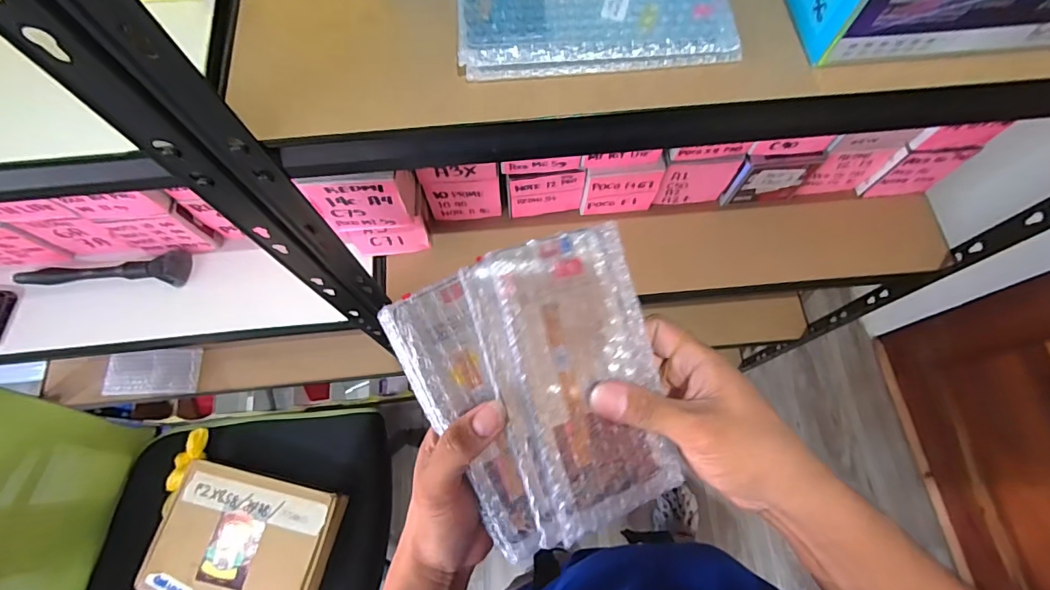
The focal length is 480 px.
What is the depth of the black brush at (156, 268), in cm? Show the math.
Edge pixels: (14, 274), (190, 274)
Physical size across the view ≈ 22.5 cm
Size in the image = 190 - 14 = 176 px
Distance from the camera = focal length * physical size / size in the image = 480 * 22.5 / 176 = 61.4 cm
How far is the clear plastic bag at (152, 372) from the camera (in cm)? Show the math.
Edge pixels: (104, 376), (199, 370)
Physical size across the view ≈ 18.4 cm
Size in the image = sqrt((199 - 104)^2 + (376 - 370)^2) = 95 px
Distance from the camera = focal length * physical size / size in the image = 480 * 18.4 / 95 = 93.0 cm
